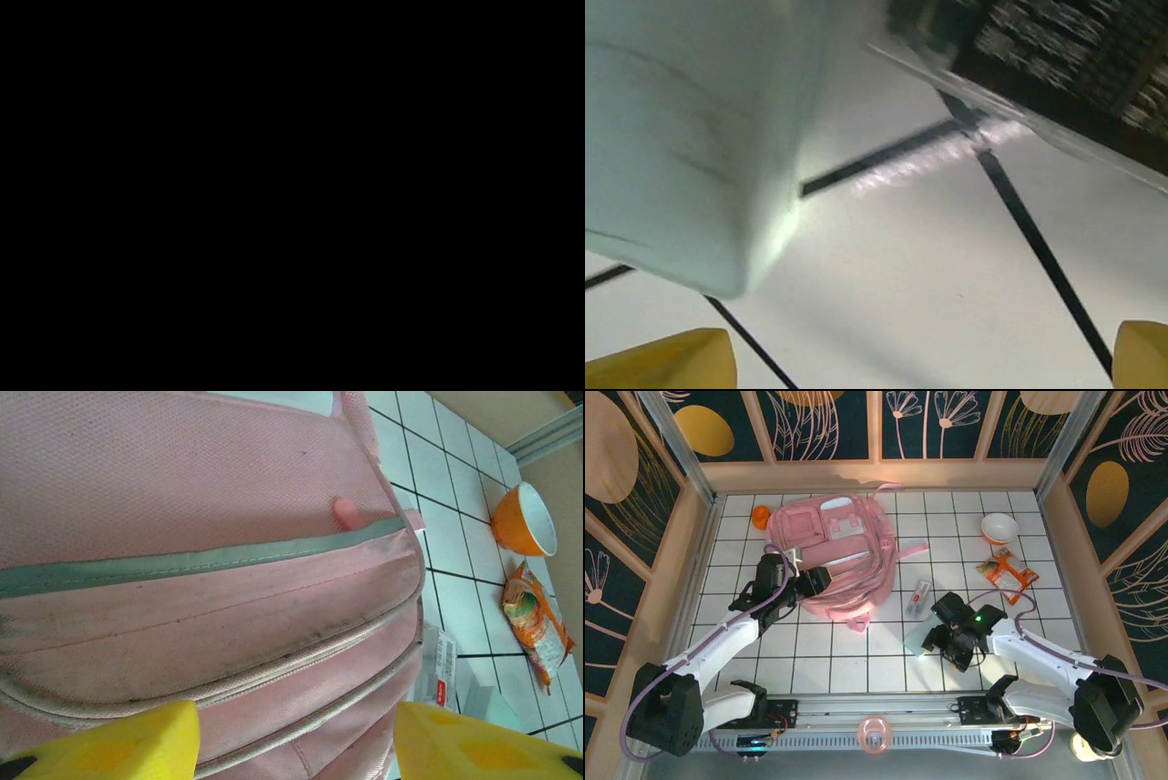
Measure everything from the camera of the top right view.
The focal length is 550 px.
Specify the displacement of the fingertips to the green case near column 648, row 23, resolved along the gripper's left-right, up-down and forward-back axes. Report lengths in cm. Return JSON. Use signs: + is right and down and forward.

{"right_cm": -4.8, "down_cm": -5.0, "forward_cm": 2.7}

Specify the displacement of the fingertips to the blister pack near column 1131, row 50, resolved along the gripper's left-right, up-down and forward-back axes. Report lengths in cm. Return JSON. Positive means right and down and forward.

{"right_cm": 3.4, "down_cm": -4.8, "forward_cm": 2.0}

